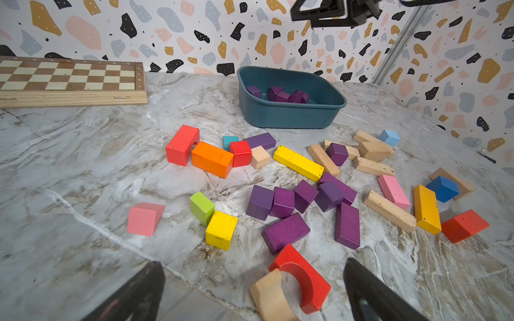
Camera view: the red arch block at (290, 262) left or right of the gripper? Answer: right
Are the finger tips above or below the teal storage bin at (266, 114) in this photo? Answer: below
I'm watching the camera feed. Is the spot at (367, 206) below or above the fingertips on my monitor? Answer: above
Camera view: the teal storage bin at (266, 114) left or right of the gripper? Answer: right
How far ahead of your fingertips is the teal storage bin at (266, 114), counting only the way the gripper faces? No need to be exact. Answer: approx. 31cm
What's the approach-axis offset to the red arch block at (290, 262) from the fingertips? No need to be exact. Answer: approx. 6cm
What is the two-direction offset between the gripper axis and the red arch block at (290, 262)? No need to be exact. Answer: right 4cm / down 8cm
